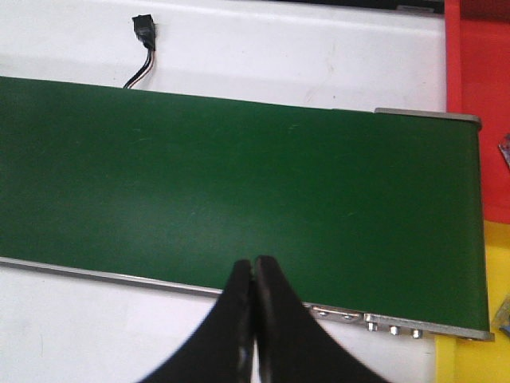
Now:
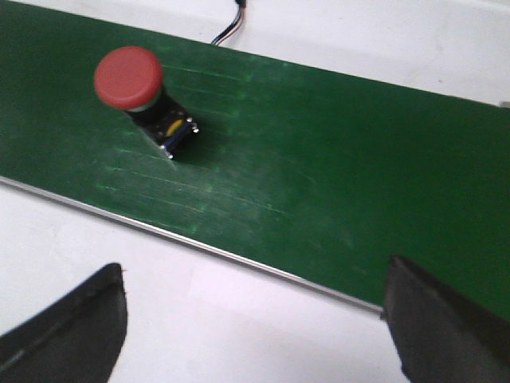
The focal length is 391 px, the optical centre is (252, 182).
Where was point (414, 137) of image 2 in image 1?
[308, 148]
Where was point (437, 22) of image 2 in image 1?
[326, 47]
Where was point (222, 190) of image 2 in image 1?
[141, 221]
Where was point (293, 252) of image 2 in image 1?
[213, 268]
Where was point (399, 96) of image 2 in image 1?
[291, 115]
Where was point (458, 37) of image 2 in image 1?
[345, 57]
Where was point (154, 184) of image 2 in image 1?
[73, 226]
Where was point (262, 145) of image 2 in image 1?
[175, 174]
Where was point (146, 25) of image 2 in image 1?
[60, 77]
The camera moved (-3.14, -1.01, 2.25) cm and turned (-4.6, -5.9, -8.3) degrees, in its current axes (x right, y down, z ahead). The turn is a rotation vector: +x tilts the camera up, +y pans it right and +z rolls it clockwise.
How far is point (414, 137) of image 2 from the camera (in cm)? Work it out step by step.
Match in image 1: (308, 148)
Lens distortion: small
With the camera's turn undone = (308, 148) rotated by (4.6, 5.9, 8.3) degrees = (357, 127)
Disparity in x = 357 - 414 = -57 px
Pixels from centre = 357 - 252 = 105 px
Depth = (focal length * move right - pixels from centre * move ahead) / disparity = (391 * (-3.14) - 105 * 2.25) / (-57) = (-1227.74 - 236.25) / (-57) = -1463.99 / (-57) = 25.7 cm
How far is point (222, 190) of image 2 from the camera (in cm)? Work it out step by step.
Match in image 1: (141, 221)
Lens distortion: small
With the camera's turn undone = (141, 221) rotated by (4.6, 5.9, 8.3) degrees = (182, 176)
Disparity in x = 182 - 222 = -40 px
Pixels from centre = 182 - 252 = -70 px
Depth = (focal length * move right - pixels from centre * move ahead) / disparity = (391 * (-3.14) - (-70) * 2.25) / (-40) = (-1227.74 - (-157.5)) / (-40) = -1070.24 / (-40) = 26.8 cm
